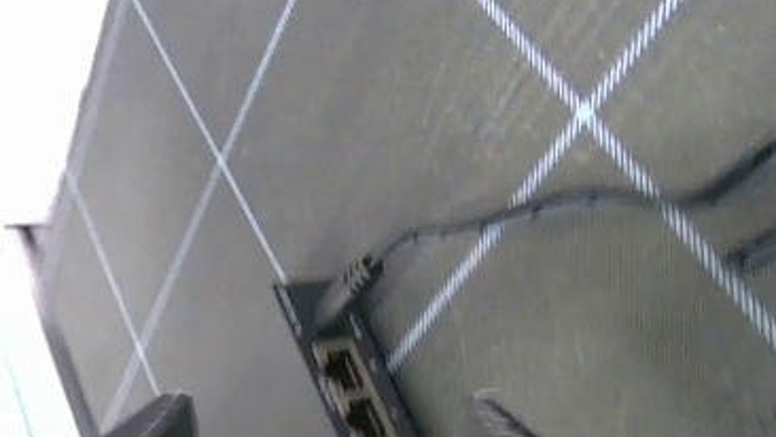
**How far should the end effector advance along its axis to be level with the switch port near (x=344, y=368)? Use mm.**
45 mm from the fingertips.

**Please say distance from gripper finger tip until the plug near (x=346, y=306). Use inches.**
Approximately 3.0 in.

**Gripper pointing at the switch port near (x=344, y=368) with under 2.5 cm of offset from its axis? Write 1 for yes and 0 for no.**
0

